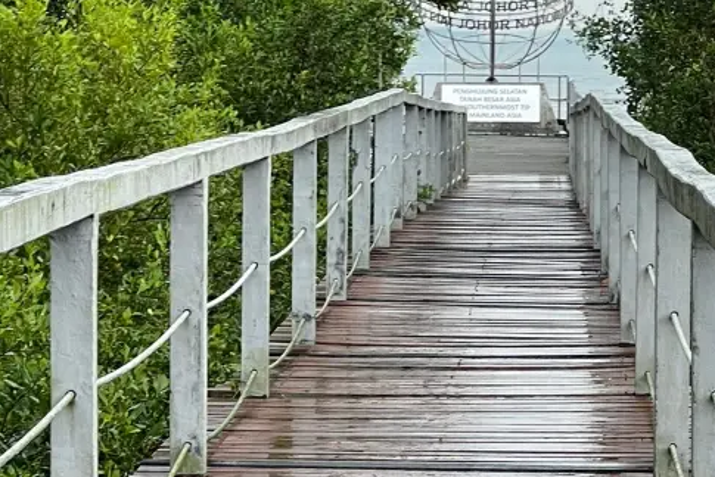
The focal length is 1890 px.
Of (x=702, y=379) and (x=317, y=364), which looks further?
(x=317, y=364)

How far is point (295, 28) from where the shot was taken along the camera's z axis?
15.6 meters

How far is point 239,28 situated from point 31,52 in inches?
150

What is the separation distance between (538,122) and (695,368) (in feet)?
113

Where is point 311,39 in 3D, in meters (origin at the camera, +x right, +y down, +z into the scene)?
(-0.38, -1.64, 15.53)

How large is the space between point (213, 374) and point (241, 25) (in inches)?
258

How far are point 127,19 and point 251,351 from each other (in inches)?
285

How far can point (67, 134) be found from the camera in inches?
495

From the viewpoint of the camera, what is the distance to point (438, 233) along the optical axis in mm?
13837

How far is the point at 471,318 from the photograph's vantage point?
30.0 feet

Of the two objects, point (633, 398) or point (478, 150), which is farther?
point (478, 150)

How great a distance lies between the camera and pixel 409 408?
660 cm

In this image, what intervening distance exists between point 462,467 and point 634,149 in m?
1.25

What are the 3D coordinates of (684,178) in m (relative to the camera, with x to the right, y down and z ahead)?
(0.70, -0.13, 4.04)

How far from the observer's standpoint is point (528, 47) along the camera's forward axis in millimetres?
46825

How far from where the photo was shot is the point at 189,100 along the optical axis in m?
14.2

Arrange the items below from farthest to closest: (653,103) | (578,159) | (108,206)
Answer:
(653,103)
(578,159)
(108,206)

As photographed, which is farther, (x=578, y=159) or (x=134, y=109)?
(x=578, y=159)

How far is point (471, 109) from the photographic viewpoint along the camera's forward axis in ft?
125

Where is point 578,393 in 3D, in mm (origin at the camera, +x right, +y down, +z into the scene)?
(804, 566, 6872)

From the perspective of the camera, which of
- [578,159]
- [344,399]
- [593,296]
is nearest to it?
[344,399]

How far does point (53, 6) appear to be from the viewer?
60.2 ft

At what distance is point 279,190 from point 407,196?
123 centimetres
